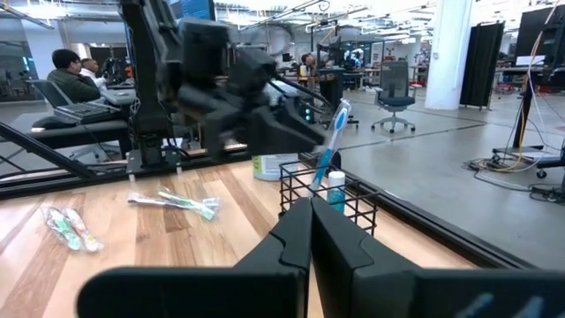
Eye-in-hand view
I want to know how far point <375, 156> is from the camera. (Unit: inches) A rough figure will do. 132 inches.
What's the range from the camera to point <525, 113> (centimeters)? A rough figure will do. I'd estimate 287 centimeters.
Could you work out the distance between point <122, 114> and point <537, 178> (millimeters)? Roughly 3358 millimeters.
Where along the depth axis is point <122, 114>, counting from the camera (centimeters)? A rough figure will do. It's about 106 centimeters away.
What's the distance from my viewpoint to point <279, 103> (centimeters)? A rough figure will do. I'd estimate 38 centimeters.
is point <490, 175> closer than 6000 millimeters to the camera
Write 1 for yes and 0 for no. 1
